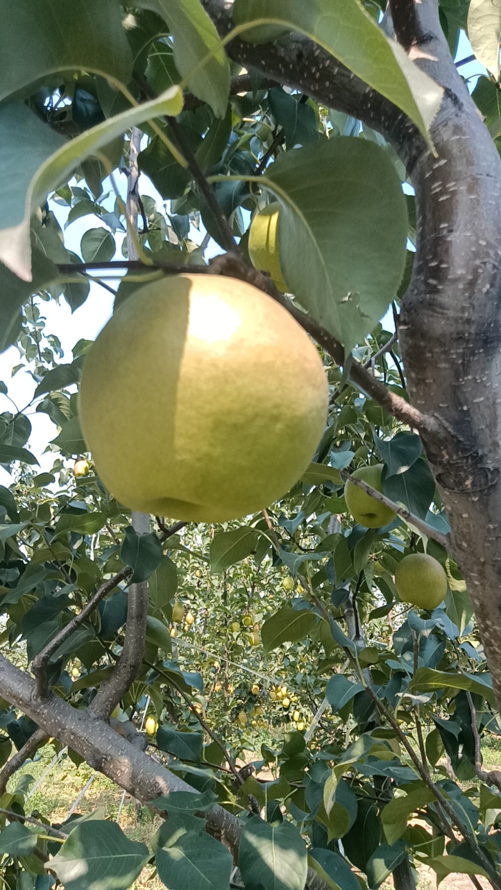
The z-distance from the camera to the small green pear near (267, 244) is 452 millimeters.
The z-distance from the camera to the green leaf near (340, 232) is 344 millimeters.
The z-distance from the camera to the surface at (463, 337) is 348 millimeters.
The z-distance from the camera to the surface at (258, 485) is 306 millimeters.
The z-distance from the camera to the large yellow-green pear near (202, 398) is 288 millimeters.
The z-distance from the camera to the thin twig near (70, 629) is 584 millimeters.
From where the picture was taken, the surface at (454, 252) is about 352 millimeters away.
The depth of the surface at (499, 537) is 355 millimeters.
